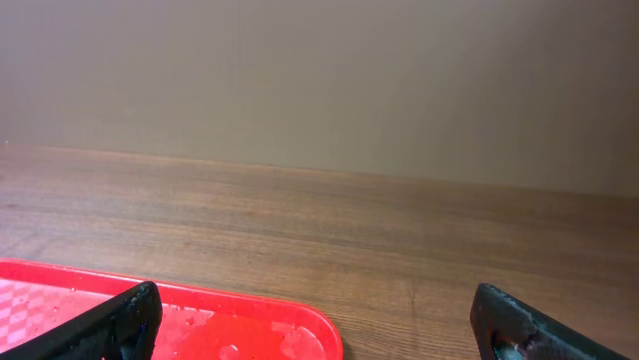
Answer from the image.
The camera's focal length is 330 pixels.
To line the gripper up with the tray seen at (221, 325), it should move 8.9 cm to the left and 17.6 cm down.
The along-axis distance from the fingertips to the tray works out to 14.2 cm.
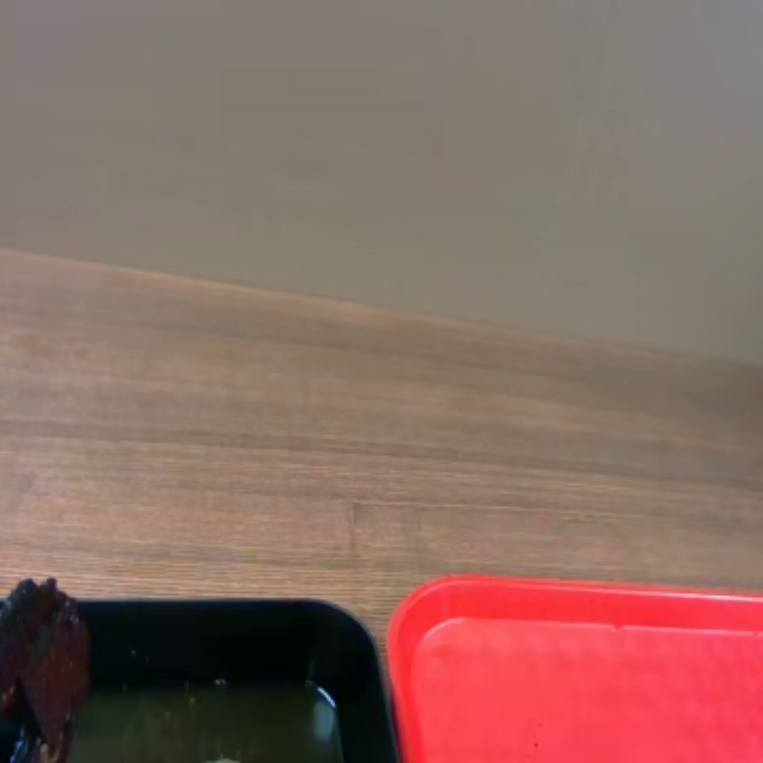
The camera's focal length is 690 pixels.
To line the gripper up with the black tray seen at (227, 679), it should move 7.6 cm to the left and 14.9 cm down.
The along-axis distance from the fingertips to the black tray works out to 11.8 cm.
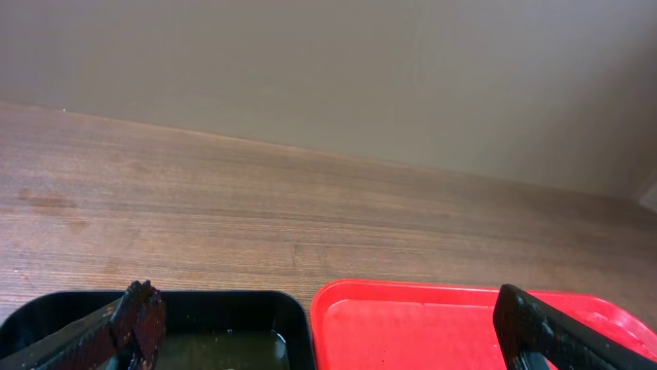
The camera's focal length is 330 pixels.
To line the gripper up with the black tray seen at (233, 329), it should move 7.6 cm to the left and 15.0 cm down.
The along-axis distance from the fingertips to the black tray works out to 11.8 cm.
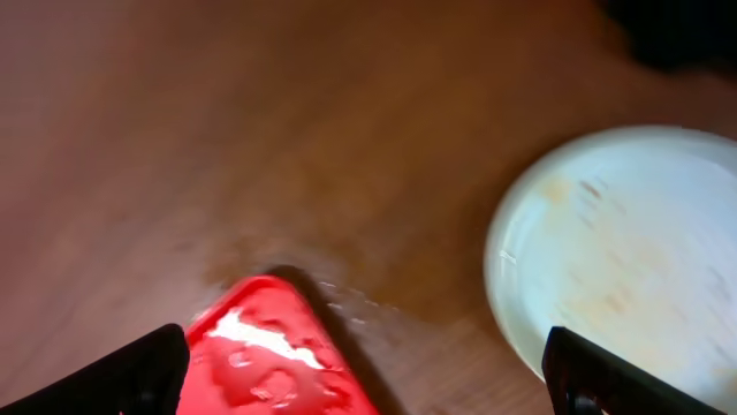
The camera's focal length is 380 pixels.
The along-axis distance from the fingertips to the plate seen at (610, 265) works out to 14.8 cm.
